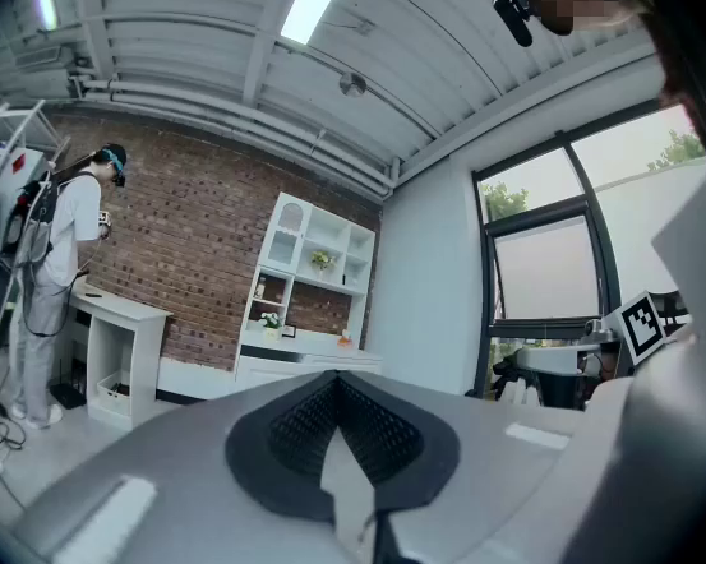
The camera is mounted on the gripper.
Give the 3D distance separating the desk at (312, 357) and the spot at pixel (294, 276). A rough figure will do.
0.7m
How far would I have to move to get from the spot at pixel (393, 106) to the spot at pixel (337, 204) in a straight line? A rough figure will do.
1.2m
How do the desk at (312, 357) and the spot at pixel (382, 144) compare, which is closer to the camera?
the desk at (312, 357)
How far back from the lens is the spot at pixel (294, 276)? A rough figure will do.
1.5m
Find the depth of the spot at pixel (494, 291). A rough figure will do.
1.4m
